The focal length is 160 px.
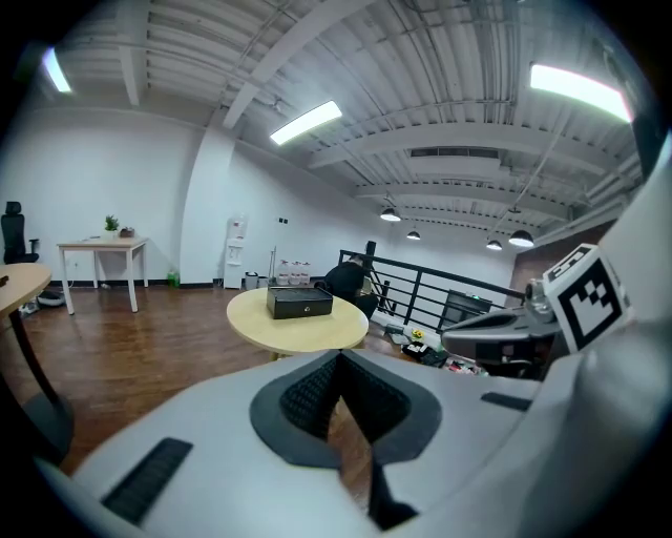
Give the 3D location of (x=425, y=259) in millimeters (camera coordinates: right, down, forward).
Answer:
(3326, -451, 5638)

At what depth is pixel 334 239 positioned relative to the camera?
14.099 ft

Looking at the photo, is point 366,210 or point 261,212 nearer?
point 261,212

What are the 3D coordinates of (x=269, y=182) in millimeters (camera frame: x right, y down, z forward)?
(-1312, -1671, 2628)

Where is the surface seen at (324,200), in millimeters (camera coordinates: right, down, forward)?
(-346, -1750, 3727)

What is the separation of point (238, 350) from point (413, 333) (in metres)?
1.93

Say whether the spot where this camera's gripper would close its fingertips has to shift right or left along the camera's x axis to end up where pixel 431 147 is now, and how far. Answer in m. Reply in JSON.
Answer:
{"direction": "right", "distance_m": 1.382}

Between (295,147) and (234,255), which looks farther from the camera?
(295,147)

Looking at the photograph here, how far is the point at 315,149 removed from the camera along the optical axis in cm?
276.7

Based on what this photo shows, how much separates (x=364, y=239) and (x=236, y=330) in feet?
17.35

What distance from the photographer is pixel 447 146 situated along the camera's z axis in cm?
167.6

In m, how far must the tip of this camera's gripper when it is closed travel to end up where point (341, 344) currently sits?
0.39

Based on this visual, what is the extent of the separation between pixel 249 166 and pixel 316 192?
5.252ft

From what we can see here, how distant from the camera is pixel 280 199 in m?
2.90

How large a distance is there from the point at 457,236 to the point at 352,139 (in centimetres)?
501.8

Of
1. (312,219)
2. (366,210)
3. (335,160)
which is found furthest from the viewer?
(366,210)

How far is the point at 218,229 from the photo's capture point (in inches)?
86.90

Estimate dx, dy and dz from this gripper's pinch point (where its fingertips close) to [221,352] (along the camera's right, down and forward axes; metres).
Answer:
(-0.968, 0.614, 0.925)

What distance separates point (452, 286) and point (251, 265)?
6.15 metres

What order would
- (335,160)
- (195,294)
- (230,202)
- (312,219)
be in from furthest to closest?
(312,219) → (335,160) → (230,202) → (195,294)

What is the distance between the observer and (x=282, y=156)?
2615mm

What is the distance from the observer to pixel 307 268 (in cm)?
361.8

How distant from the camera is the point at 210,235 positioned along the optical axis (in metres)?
2.04

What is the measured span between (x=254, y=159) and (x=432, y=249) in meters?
6.08

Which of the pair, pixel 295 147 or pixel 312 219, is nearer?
pixel 295 147

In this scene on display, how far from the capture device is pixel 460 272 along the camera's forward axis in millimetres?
4909

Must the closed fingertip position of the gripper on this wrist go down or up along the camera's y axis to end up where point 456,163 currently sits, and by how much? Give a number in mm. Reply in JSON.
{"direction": "up", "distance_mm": 1615}
